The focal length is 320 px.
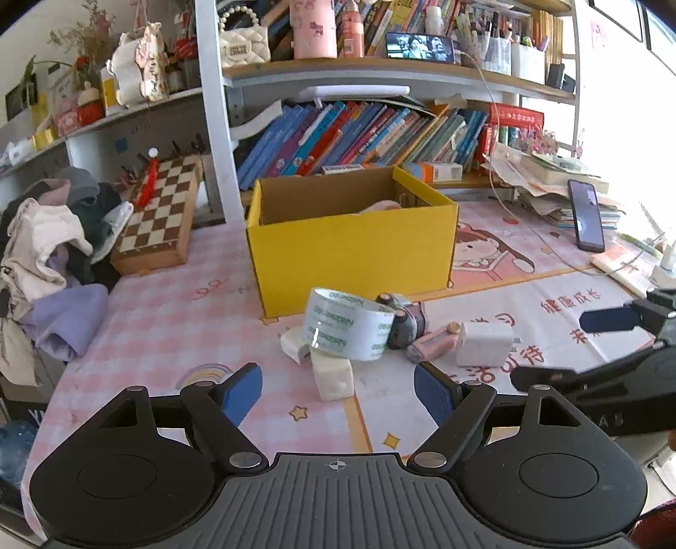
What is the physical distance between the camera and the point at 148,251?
463 millimetres

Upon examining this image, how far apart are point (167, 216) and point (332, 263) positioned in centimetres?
36.0

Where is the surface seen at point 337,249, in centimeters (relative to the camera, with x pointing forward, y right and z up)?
(33.7, -0.2, 4.5)

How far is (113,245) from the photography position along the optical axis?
0.469m

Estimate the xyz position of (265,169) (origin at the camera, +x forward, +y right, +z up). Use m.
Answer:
(0.675, -0.169, 0.281)

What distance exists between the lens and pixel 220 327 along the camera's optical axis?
0.363 m

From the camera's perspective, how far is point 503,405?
82 millimetres

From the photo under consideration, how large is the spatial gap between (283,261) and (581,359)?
14.12 inches

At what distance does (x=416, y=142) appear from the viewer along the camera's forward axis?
2.257ft

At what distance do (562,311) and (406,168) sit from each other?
0.486 meters

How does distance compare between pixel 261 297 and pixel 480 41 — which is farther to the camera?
pixel 480 41

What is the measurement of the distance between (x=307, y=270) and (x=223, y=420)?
0.909 ft

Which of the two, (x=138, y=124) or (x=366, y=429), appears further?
(x=138, y=124)

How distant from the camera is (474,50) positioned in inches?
20.06

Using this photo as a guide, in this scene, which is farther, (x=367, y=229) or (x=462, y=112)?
(x=462, y=112)

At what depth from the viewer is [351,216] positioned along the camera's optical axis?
318 mm

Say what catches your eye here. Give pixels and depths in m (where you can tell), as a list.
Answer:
- clear tape roll (347, 325)
- purple toy car (404, 319): 0.301 m
- chessboard (159, 216): 0.502 m
- yellow cardboard box (351, 249): 0.340 m
- phone (587, 216): 0.491 m
- white charger plug (484, 344): 0.272 m

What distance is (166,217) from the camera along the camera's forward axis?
0.500 meters
